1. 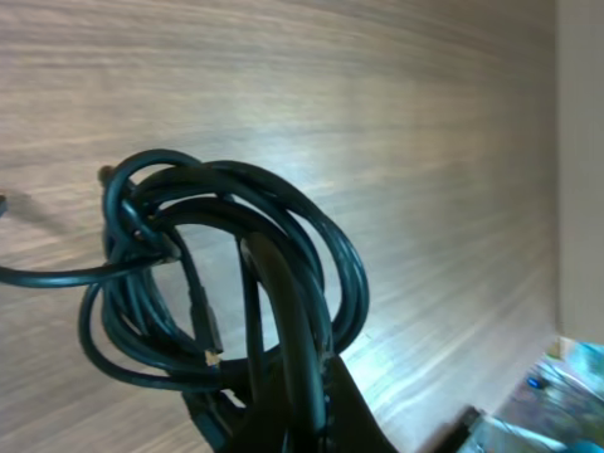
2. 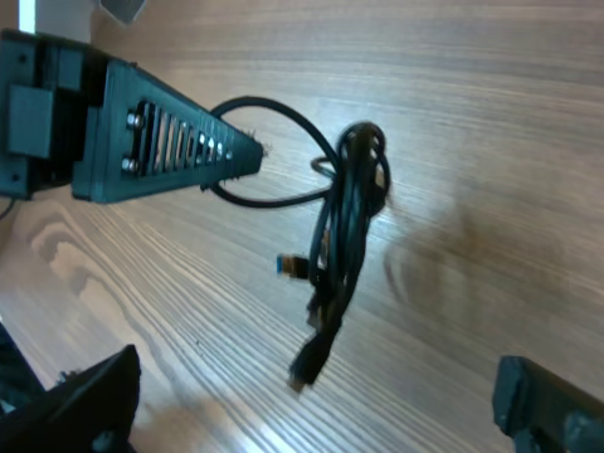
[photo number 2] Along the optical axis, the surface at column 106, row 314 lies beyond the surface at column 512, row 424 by 49.1cm.
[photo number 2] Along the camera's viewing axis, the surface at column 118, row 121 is 18.7cm out.
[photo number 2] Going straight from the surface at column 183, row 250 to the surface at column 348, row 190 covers 34.0cm.
